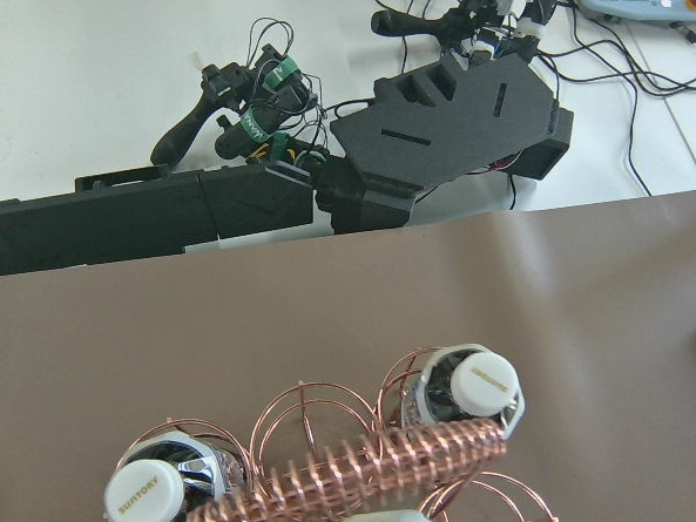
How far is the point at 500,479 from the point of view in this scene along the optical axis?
45.5 centimetres

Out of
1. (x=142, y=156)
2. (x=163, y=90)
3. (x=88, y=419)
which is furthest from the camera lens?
(x=163, y=90)

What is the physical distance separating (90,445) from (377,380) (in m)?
0.243

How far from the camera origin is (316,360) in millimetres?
487

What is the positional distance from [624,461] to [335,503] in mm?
382

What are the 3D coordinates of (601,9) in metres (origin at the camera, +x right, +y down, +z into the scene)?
(0.389, -0.385, 0.834)

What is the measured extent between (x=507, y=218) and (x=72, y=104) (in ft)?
1.857

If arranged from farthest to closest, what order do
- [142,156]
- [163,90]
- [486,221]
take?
[163,90] → [142,156] → [486,221]

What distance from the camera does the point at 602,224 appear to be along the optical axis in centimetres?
56.5

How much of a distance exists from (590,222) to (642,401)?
0.607 feet

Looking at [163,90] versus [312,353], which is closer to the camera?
[312,353]

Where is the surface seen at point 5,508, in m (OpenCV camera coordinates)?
(-0.266, 0.193, 0.423)

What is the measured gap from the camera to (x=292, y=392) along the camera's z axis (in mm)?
474

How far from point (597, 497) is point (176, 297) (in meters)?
0.406

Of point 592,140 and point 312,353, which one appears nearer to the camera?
point 312,353

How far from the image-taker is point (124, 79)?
0.735 m

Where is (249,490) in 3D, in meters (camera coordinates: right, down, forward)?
(-0.035, 0.083, 0.196)

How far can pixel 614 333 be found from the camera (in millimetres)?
516

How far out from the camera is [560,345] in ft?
1.665

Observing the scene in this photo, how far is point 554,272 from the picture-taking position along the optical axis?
53.8cm

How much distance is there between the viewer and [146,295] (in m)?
0.501

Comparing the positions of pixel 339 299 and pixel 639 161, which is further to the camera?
pixel 639 161

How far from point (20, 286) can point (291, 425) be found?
276mm
